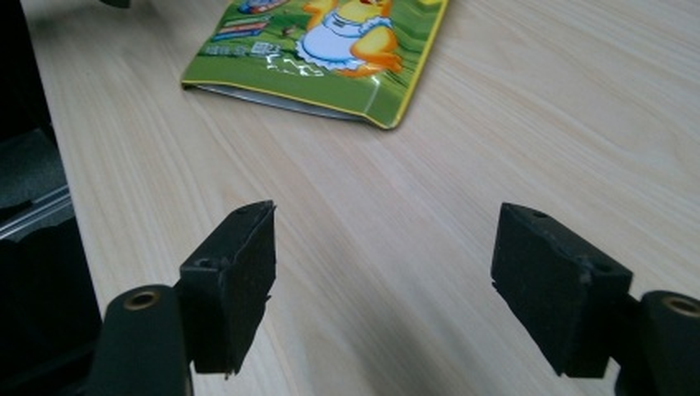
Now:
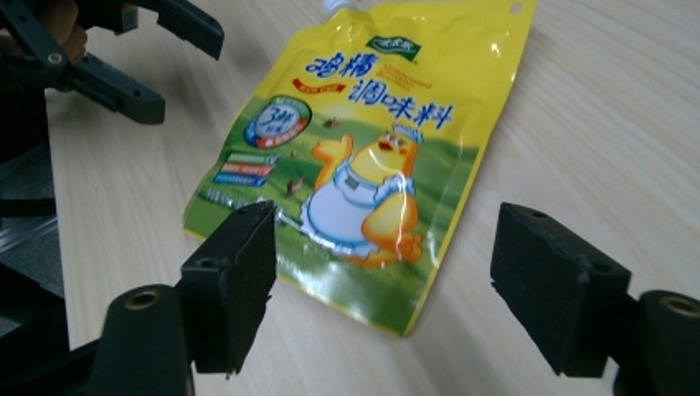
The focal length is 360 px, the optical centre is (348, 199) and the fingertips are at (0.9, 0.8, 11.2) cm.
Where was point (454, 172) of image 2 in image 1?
[423, 19]
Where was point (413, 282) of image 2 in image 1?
[396, 87]
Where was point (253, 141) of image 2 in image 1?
[247, 10]
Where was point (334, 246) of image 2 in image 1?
[328, 64]
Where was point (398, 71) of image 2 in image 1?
out of view
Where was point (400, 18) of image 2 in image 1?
out of view
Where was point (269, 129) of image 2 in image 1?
[262, 2]
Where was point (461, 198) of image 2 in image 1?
[430, 35]
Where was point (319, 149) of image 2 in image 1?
[308, 6]
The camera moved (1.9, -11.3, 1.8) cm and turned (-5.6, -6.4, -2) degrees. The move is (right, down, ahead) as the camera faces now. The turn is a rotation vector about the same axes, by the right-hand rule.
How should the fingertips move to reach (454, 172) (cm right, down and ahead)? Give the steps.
Same point in image 1: (423, 19)
Lens distortion: small
Corrected for the turn = (423, 19) rotated by (5.6, 6.4, 2) degrees = (479, -31)
Disparity in y = -31 - 172 = -203 px
Pixels from centre = -31 - 199 = -230 px
Depth = (focal length · move down - pixels from centre · move ahead) / disparity = (360 · (-11.3) - (-230) · 1.8) / (-203) = (-4068 - (-414)) / (-203) = -3654 / (-203) = 18.0 cm
Right of the camera = (x - centre x) · depth / focal length = (454 - 348) · 18.0 / 360 = 5.3 cm
Down from the camera = (y - centre y) · depth / focal length = (172 - 199) · 18.0 / 360 = -1.4 cm
From the fingertips = (right, down, depth) - fingertips = (5.3, -1.4, 18.0) - (0.9, 0.8, 11.2) = (4.4, -2.2, 6.8) cm
Between the fingers? no
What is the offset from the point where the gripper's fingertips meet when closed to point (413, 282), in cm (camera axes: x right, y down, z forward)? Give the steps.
Same point in image 1: (396, 87)
Lens distortion: small
Corrected for the turn = (396, 87) rotated by (5.6, 6.4, 2) degrees = (445, 47)
Disparity in y = 47 - 282 = -235 px
Pixels from centre = 47 - 199 = -152 px
Depth = (focal length · move down - pixels from centre · move ahead) / disparity = (360 · (-11.3) - (-152) · 1.8) / (-235) = (-4068 - (-273.6)) / (-235) = -3794.4 / (-235) = 16.1 cm
Right of the camera = (x - centre x) · depth / focal length = (413 - 348) · 16.1 / 360 = 2.9 cm
Down from the camera = (y - centre y) · depth / focal length = (282 - 199) · 16.1 / 360 = 3.7 cm
From the fingertips = (right, down, depth) - fingertips = (2.9, 3.7, 16.1) - (0.9, 0.8, 11.2) = (2.0, 2.9, 4.9) cm
Between the fingers? no
